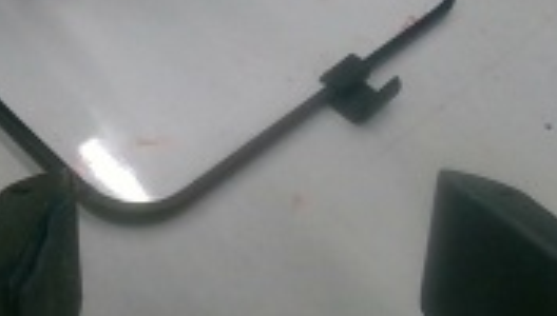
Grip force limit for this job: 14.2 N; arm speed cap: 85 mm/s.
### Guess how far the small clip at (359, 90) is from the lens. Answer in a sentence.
Seen from the camera, the small clip at (359, 90) lies at a depth of 20.8 cm.

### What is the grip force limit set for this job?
14.2 N

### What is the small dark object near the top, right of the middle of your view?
It looks like a dark clip attached to a thin dark rod or edge.

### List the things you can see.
Two gripper fingers, a bent dark strip, a dark clip-like piece, a pale surface

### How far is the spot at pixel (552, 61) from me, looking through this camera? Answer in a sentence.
The estimated depth of the spot at pixel (552, 61) from the camera is 24.6 cm.

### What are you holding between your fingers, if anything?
Nothing appears to be held between my fingers.

